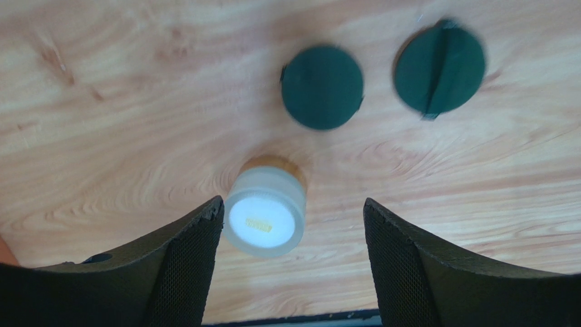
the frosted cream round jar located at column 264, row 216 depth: 18.8 centimetres
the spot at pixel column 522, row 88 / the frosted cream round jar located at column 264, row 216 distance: 18.0 centimetres
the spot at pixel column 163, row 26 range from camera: 18.3 centimetres
